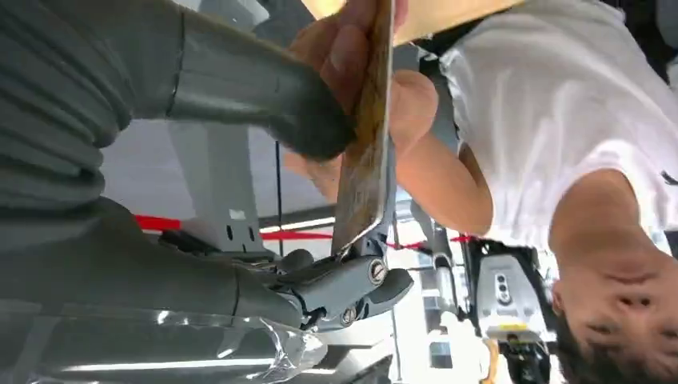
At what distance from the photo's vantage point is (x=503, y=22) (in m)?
0.67

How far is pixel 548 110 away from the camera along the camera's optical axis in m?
0.62

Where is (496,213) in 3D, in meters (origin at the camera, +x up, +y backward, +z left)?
(-0.035, -0.649, -0.294)

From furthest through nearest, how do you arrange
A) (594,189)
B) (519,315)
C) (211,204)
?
(519,315) → (211,204) → (594,189)

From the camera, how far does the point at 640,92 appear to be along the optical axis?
0.58m

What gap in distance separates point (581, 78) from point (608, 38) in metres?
0.09

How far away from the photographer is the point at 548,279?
1.56 m

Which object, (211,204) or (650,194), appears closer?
(650,194)

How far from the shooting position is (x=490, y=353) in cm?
154.9

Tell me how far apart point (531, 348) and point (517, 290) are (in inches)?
10.56

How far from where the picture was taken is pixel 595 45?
1.999ft

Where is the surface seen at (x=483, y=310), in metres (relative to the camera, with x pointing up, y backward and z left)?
(-0.536, -1.594, -0.665)

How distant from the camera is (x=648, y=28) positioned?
2.677 ft

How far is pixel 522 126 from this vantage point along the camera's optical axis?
0.63 meters

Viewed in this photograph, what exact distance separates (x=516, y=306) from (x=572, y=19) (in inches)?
49.67

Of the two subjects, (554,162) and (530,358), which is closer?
(554,162)

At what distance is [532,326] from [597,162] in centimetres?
118.7
